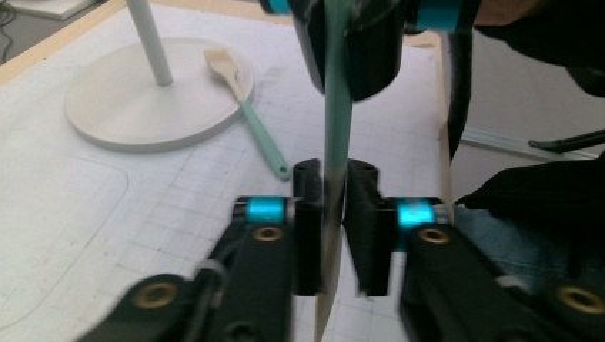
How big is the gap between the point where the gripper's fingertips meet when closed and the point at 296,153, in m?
0.199

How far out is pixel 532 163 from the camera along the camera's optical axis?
3.701ft

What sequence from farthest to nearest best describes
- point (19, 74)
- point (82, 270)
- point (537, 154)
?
1. point (537, 154)
2. point (19, 74)
3. point (82, 270)

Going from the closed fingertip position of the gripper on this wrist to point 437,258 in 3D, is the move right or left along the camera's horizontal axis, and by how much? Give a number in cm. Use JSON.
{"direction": "right", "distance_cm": 1.8}

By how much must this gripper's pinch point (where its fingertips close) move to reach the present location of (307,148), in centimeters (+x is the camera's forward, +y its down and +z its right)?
(20.1, -2.9, -0.5)

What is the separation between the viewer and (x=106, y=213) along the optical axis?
0.852ft

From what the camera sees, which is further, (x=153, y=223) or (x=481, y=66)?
(x=481, y=66)

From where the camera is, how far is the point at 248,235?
0.068 meters

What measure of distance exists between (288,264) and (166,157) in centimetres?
27.4

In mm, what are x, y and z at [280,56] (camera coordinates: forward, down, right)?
(422, -156, -30)

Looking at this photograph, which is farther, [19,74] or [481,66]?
[481,66]

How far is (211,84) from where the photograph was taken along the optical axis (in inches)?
14.08

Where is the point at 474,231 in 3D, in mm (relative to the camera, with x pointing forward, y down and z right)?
(342, 68, 191)

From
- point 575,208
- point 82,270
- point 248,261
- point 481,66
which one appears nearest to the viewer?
point 248,261

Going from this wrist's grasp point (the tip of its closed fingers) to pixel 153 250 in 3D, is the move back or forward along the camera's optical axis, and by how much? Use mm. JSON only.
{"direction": "forward", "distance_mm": 127}

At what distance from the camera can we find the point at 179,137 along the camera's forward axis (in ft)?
0.994

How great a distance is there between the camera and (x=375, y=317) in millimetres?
215

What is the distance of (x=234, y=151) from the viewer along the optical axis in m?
0.309

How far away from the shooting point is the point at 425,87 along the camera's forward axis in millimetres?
390

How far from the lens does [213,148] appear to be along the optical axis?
31.0cm

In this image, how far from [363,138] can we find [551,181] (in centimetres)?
20.7

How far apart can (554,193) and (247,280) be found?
1.249ft

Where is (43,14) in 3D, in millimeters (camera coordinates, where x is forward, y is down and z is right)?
(1633, -825, -1374)

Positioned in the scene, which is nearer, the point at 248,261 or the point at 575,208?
the point at 248,261

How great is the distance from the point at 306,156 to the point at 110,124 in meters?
0.200

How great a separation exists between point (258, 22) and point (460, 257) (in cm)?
49.8
